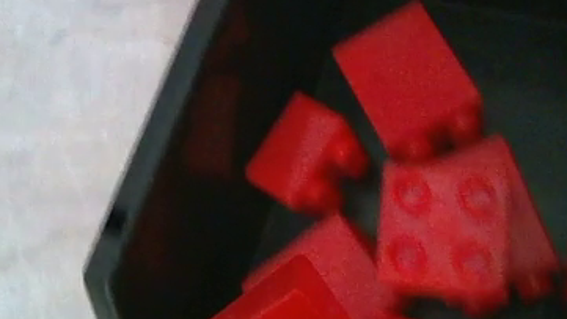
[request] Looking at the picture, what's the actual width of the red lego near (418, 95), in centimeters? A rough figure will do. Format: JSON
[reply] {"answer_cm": 3}
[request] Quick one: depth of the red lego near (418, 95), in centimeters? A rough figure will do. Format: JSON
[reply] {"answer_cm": 19}
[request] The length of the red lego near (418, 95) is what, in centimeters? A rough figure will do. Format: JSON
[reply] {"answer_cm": 4}
